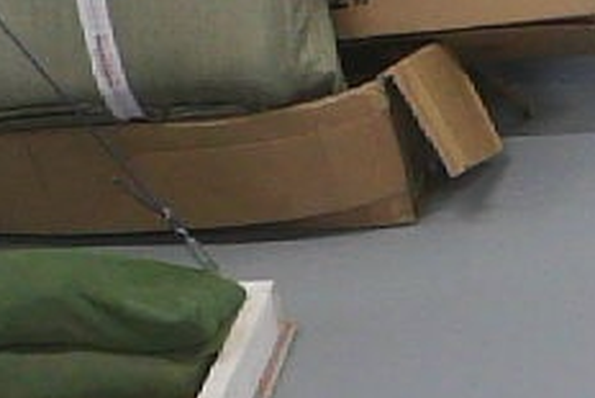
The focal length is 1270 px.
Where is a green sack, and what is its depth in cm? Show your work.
Location: (1, 299)
Opposite edges: (55, 250), (55, 345)
Size in pixels = 345 − 250 = 95 px
Actual size ≈ 12.7 cm
Depth = focal length × actual size ÷ size in pixels = 1270 × 12.7 ÷ 95 = 169.8 cm
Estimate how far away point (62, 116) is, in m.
1.969
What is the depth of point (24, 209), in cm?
211.4
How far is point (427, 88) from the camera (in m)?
2.043
